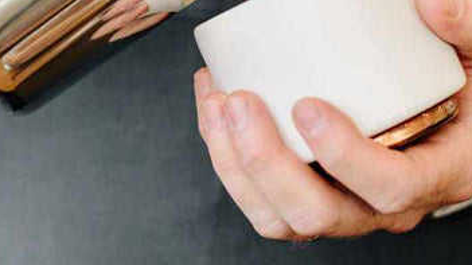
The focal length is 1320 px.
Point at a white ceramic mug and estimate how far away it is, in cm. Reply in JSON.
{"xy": [338, 45], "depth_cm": 51.2}
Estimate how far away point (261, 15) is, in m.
0.508
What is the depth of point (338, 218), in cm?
54.6
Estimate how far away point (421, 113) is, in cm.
53.8
